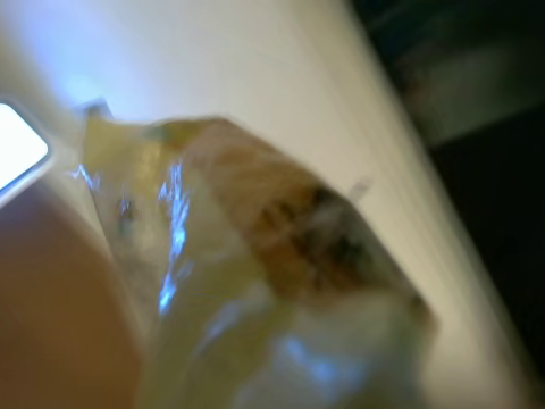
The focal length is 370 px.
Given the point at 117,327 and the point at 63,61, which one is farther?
the point at 117,327

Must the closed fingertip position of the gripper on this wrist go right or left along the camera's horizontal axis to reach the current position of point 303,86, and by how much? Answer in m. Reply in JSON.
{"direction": "right", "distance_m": 0.034}

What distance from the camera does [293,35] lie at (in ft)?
0.991

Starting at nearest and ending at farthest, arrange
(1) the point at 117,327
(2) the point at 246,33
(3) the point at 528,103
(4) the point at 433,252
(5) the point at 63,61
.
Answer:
(2) the point at 246,33, (5) the point at 63,61, (3) the point at 528,103, (4) the point at 433,252, (1) the point at 117,327

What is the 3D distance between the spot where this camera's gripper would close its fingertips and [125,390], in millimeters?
445

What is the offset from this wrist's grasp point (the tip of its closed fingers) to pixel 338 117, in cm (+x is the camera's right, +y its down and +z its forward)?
(6.7, -11.4, 24.7)

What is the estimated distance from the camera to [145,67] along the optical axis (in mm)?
335

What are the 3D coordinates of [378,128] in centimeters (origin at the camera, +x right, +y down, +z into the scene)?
(9.9, -7.1, 35.2)

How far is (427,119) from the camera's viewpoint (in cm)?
38.5

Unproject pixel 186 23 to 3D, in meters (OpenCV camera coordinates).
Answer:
(-0.073, -0.154, 0.307)

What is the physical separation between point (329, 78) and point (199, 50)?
11.7cm

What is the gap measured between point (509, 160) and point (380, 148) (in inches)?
6.17

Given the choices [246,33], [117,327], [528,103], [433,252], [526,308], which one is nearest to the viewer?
[246,33]

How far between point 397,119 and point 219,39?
18.4 centimetres

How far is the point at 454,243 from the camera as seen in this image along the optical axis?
43.1cm

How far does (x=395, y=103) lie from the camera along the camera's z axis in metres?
0.360

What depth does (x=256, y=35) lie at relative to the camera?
0.305 meters

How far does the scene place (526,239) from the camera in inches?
17.88

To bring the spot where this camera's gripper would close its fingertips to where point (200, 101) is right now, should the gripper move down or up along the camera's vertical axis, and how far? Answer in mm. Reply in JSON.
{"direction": "up", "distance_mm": 133}

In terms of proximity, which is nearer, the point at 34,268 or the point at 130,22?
the point at 130,22

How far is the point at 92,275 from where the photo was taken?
46.8 centimetres

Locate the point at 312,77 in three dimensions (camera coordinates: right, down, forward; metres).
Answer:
(0.034, -0.110, 0.321)

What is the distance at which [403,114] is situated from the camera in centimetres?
36.8

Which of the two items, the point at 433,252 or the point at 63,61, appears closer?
the point at 63,61

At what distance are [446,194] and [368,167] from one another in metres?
0.121

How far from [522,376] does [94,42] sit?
718mm

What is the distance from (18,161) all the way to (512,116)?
0.501 meters
